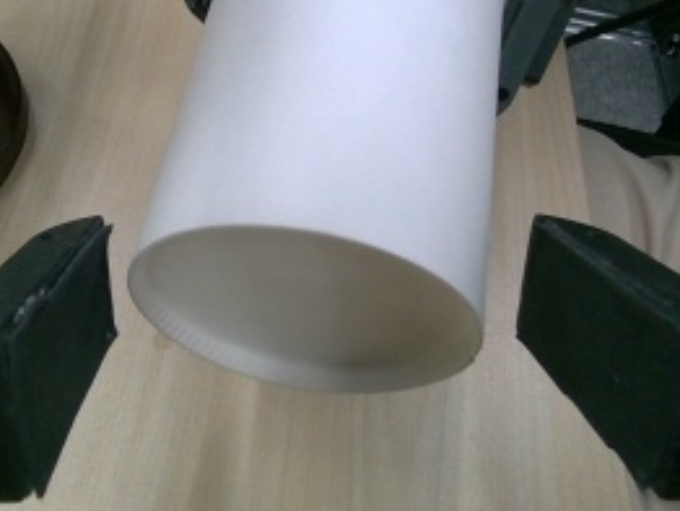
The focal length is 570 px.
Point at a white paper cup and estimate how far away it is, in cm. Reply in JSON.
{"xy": [240, 284], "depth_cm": 8.9}
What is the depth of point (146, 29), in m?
0.237
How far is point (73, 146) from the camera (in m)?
0.205
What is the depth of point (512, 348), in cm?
18.8
